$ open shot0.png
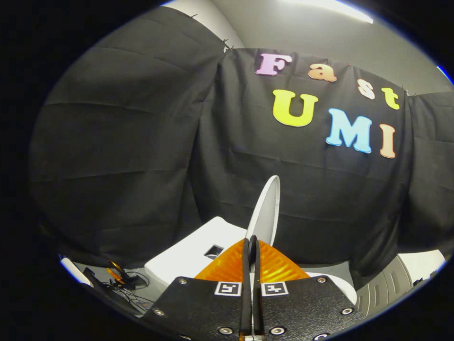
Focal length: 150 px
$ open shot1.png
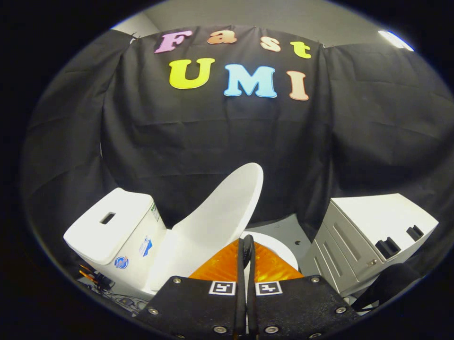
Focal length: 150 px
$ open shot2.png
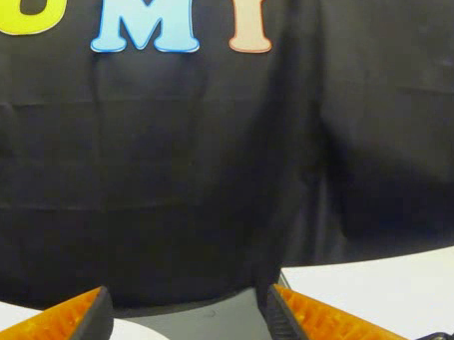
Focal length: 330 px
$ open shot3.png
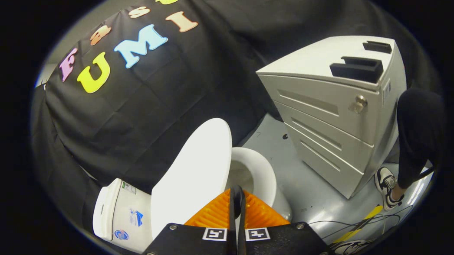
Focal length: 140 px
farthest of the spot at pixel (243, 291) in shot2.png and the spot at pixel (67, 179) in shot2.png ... The spot at pixel (243, 291) in shot2.png.
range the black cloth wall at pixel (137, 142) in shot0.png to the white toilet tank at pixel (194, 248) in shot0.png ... 68.5 centimetres.
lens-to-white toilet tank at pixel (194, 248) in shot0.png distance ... 35.8 centimetres.
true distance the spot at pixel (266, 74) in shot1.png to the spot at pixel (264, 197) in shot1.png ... 112.0 centimetres.
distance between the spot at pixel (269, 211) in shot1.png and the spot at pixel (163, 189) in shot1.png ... 91.4 centimetres.
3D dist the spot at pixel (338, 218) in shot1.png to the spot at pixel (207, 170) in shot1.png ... 87.4 centimetres.
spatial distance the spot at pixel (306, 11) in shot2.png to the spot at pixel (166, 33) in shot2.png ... 57.0 centimetres.
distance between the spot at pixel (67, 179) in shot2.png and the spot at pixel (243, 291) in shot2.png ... 96.0 centimetres.
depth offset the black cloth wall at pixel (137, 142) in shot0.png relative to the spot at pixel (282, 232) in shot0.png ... -27.6 centimetres.
